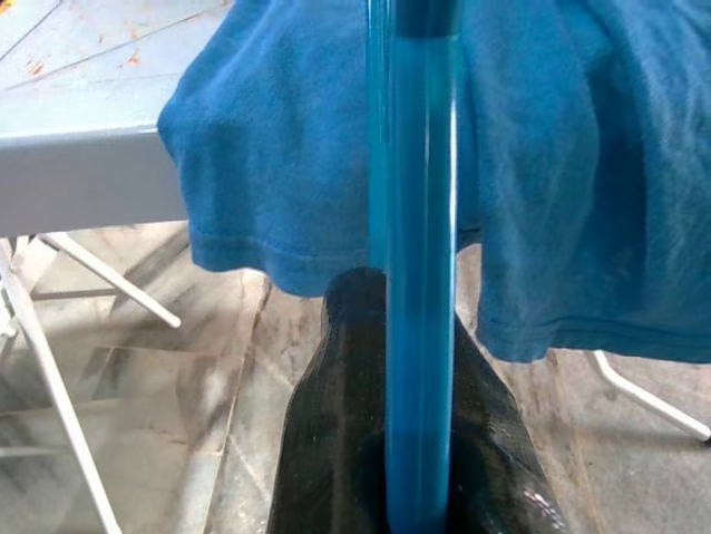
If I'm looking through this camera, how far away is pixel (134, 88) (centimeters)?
Around 17 centimeters.

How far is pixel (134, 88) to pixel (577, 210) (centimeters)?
The distance is about 16 centimeters.

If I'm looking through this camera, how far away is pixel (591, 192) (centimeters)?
Approximately 14 centimeters.

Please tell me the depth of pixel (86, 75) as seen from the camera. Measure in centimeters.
Its depth is about 18 centimeters.

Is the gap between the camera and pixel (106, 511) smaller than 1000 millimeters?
Yes.

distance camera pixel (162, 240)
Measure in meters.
Roughly 1.22 meters.

